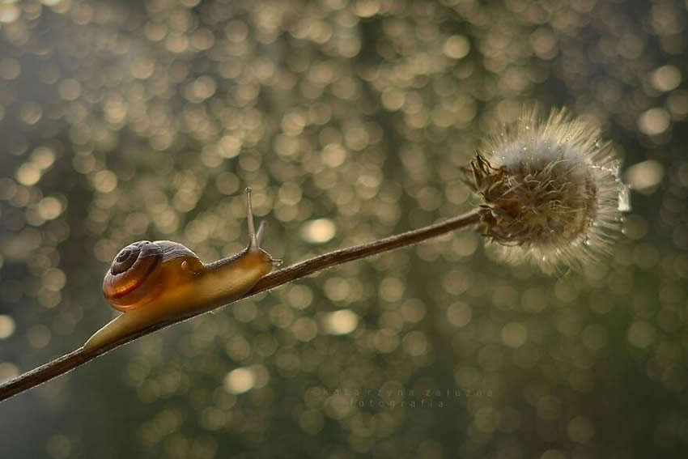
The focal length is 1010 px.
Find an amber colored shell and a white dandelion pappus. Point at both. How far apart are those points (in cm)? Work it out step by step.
Amber colored shell: at (142, 272), depth ~ 14.9 cm
White dandelion pappus: at (549, 192), depth ~ 15.3 cm
Difference across the image ~ 6.2 cm
Depth difference = 15.3 - 14.9 = 0.4 cm
Total distance = sqrt(difference across the image**2 + depth difference**2) = sqrt(6.2**2 + 0.4**2) = 6.2 cm
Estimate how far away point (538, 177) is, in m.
0.15
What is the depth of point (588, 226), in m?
0.16
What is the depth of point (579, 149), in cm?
15.9
